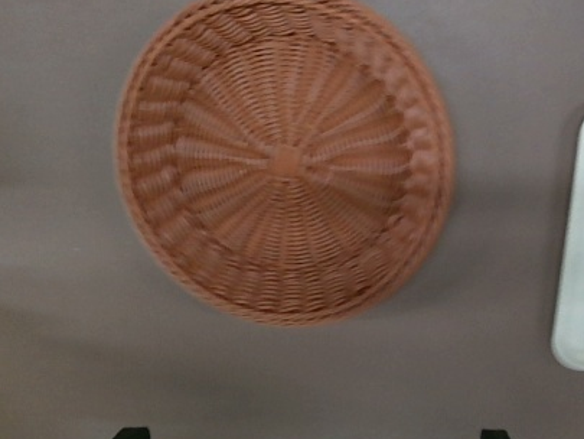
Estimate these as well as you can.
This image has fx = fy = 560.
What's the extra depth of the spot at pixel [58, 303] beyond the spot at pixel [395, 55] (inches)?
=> 7.1 inches
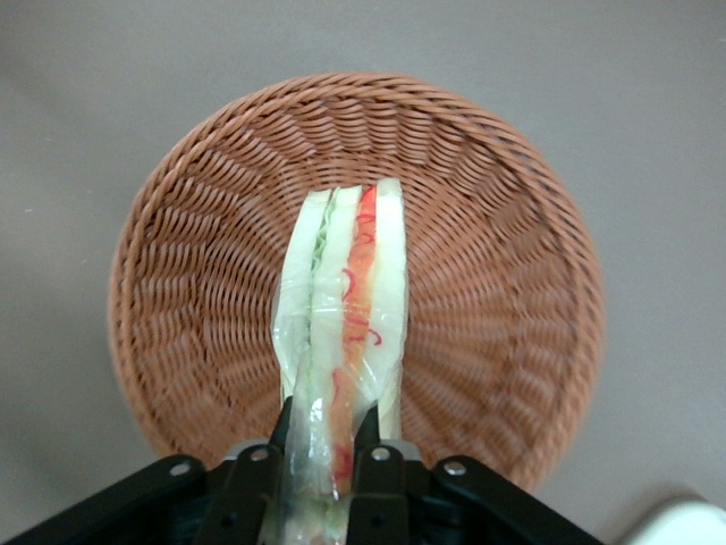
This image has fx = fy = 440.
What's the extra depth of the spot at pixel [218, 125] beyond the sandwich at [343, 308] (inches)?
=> 3.6 inches
